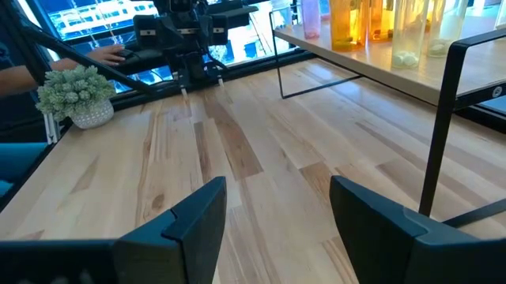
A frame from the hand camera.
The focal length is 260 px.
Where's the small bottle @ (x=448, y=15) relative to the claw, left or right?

Right

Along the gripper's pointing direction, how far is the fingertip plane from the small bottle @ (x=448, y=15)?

173 millimeters

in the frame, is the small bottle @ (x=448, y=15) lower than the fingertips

No

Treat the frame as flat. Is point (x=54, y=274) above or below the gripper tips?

Below

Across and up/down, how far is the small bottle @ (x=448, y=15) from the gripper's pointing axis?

Right: 171 millimeters, up: 85 millimeters

